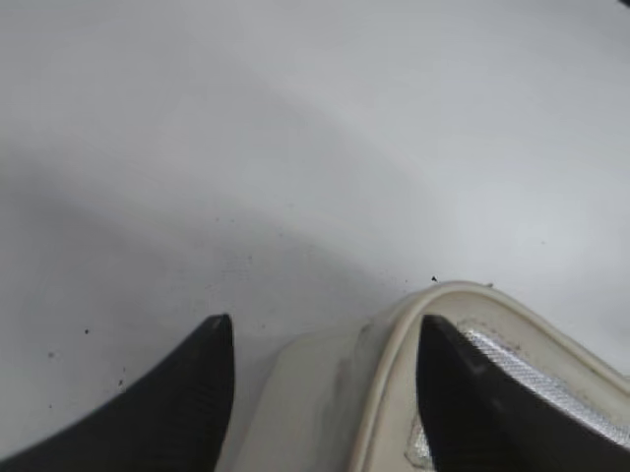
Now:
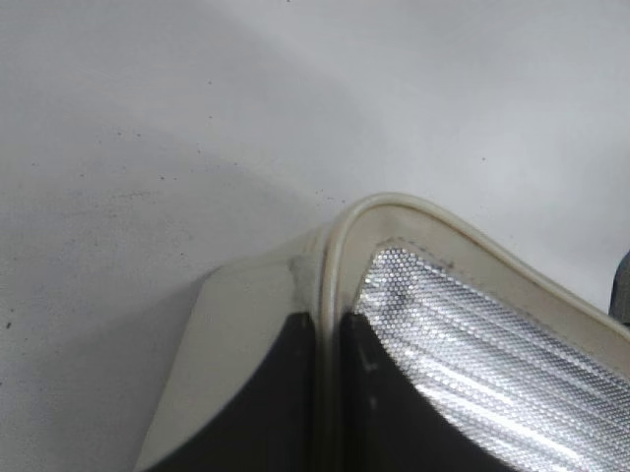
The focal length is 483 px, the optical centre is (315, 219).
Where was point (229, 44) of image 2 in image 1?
[309, 144]
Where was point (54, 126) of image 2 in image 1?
[167, 214]
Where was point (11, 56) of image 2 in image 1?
[138, 158]
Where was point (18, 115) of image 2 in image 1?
[140, 205]
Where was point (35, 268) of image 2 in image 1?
[145, 333]
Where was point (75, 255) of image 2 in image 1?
[176, 322]
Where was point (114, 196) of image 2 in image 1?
[210, 272]
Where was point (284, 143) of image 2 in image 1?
[354, 227]
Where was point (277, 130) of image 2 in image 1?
[348, 216]
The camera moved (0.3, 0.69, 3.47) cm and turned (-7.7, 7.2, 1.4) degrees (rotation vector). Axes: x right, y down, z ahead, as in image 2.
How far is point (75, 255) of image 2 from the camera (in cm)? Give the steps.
Match in image 1: (176, 322)
Lens distortion: small
Without the rotation = (176, 322) rotated by (7.7, -7.2, -1.4) degrees = (113, 263)
Parallax in x = 113 − 75 = 38 px
Pixels from centre = 113 − 315 = -202 px
Depth = (focal length × move right − pixels from centre × move ahead) ÷ parallax = (483 × 0.3 − (-202) × 3.47) ÷ 38 = (144.9 − (-700.94)) ÷ 38 = 845.84 ÷ 38 = 22.3 cm
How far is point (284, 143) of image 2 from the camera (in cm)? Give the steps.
Match in image 1: (354, 227)
Lens distortion: small
Without the rotation = (354, 227) rotated by (7.7, -7.2, -1.4) degrees = (293, 162)
Parallax in y = 162 − 143 = 19 px
Pixels from centre = 162 − 219 = -57 px
Depth = (focal length × move down − pixels from centre × move ahead) ÷ parallax = (483 × 0.69 − (-57) × 3.47) ÷ 19 = (333.27 − (-197.79)) ÷ 19 = 531.06 ÷ 19 = 28.0 cm
